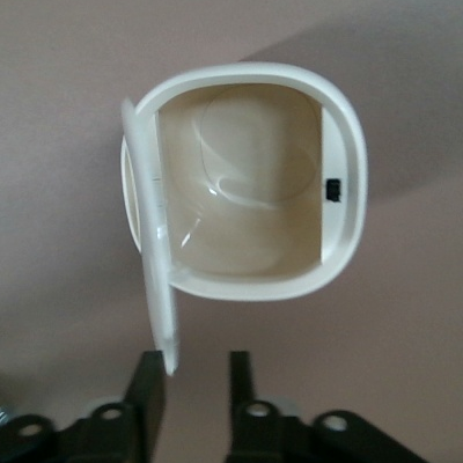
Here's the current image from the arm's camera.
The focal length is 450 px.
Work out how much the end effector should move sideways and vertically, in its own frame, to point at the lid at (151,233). Left by 3.3cm / up by 2.8cm.
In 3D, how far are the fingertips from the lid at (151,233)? Roughly 10.8cm.
